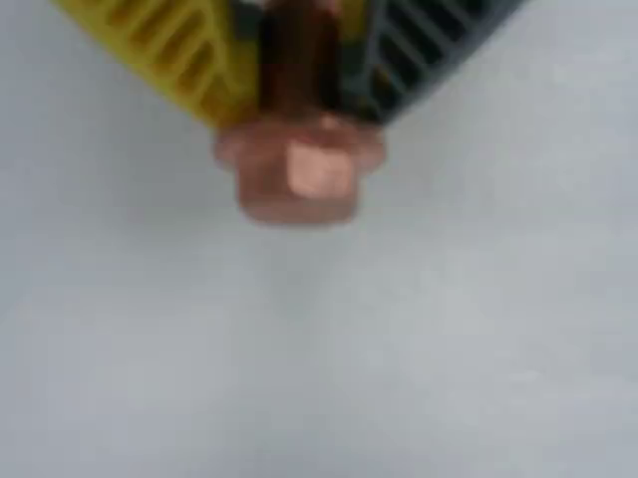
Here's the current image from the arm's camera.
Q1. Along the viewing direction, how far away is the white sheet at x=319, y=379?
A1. about 16.1 cm

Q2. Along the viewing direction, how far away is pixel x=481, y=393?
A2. about 15.3 cm

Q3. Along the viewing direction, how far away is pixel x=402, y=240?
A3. about 17.5 cm

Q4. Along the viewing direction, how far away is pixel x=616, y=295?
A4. about 15.8 cm

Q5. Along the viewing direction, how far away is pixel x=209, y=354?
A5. about 16.9 cm

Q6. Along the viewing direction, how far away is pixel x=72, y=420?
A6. about 16.7 cm

